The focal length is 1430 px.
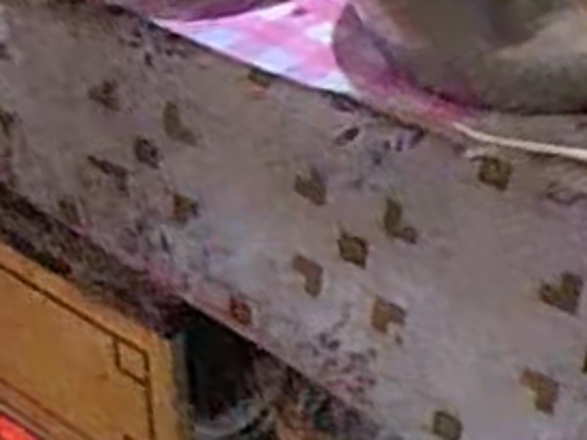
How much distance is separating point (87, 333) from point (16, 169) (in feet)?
0.437

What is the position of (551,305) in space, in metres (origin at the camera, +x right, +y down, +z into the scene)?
(0.126, 0.042, 0.693)

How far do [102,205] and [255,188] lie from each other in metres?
0.159

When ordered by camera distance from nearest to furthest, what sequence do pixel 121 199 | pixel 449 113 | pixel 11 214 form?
1. pixel 449 113
2. pixel 121 199
3. pixel 11 214

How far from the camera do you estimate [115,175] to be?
0.905m

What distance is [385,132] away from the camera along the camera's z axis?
0.719 m

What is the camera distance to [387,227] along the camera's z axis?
74.6 centimetres

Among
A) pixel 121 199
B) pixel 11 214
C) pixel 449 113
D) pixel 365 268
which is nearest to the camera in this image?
pixel 449 113

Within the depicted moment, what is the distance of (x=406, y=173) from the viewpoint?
722 mm

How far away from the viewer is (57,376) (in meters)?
1.126

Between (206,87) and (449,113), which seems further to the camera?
(206,87)

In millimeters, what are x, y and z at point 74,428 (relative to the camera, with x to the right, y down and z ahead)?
(-175, 166, 1142)

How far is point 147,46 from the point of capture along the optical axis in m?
0.825

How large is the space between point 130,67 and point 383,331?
0.722 ft

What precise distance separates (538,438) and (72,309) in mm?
457

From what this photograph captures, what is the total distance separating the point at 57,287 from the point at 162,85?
0.971ft

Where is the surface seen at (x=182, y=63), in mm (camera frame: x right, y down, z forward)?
(-62, -87, 806)

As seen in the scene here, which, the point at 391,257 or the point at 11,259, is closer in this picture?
the point at 391,257

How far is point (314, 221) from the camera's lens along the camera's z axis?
2.573ft

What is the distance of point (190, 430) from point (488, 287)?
1.247 feet

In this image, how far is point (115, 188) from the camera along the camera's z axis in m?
0.913

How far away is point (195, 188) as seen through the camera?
852 millimetres

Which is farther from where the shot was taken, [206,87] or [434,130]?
[206,87]
